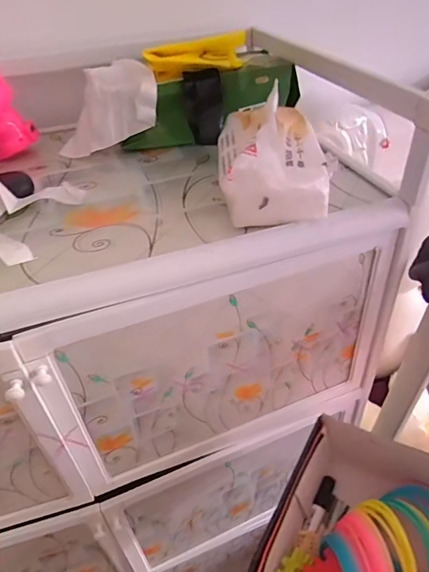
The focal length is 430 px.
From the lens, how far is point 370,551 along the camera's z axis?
39.5 cm

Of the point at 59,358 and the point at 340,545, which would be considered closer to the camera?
the point at 59,358

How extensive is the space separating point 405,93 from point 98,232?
0.982 ft

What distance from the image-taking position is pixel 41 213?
43.5cm

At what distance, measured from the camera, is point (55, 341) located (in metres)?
0.35

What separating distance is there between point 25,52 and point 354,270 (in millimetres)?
1672

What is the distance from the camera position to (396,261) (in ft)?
1.48

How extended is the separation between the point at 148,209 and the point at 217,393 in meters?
0.21

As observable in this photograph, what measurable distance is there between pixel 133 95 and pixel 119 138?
0.05 m

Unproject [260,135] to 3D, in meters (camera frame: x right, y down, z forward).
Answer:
(0.041, -0.136, 0.389)

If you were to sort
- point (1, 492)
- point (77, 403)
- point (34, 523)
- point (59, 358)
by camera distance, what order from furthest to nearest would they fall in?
point (34, 523) > point (1, 492) > point (77, 403) > point (59, 358)

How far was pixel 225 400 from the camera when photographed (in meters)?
0.49

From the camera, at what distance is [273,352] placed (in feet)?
1.55

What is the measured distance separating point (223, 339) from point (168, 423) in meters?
0.12

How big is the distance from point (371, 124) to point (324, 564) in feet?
2.00

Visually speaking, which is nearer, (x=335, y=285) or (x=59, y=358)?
(x=59, y=358)

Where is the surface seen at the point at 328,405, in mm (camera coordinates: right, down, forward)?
(154, 163, 587)

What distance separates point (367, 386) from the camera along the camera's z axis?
58.9 cm

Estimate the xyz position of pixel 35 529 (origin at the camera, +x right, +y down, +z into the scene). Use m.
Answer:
(-0.210, 0.285, 0.507)

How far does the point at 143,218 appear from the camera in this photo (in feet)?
1.39

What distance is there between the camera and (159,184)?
1.552 ft

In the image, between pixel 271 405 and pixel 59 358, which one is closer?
pixel 59 358

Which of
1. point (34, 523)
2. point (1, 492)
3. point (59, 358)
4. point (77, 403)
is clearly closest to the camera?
point (59, 358)
